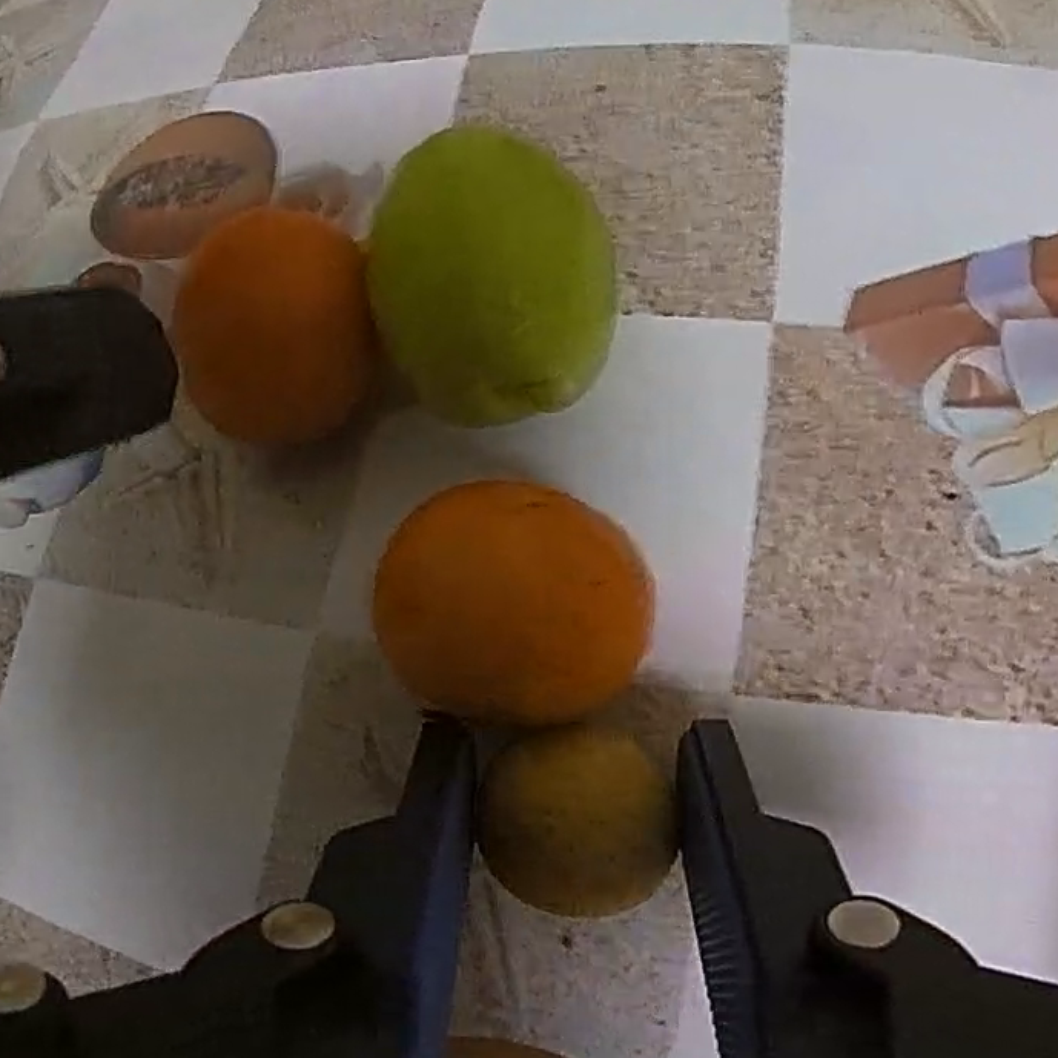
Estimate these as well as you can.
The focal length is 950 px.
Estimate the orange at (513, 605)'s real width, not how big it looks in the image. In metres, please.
about 0.035 metres
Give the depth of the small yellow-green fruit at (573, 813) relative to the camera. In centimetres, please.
about 11.0 centimetres
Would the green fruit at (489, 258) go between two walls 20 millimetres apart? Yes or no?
no
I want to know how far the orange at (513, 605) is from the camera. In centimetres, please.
about 11.1 centimetres
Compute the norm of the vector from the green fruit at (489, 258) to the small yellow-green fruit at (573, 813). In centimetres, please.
about 7.5 centimetres
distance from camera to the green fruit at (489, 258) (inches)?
about 5.0 inches
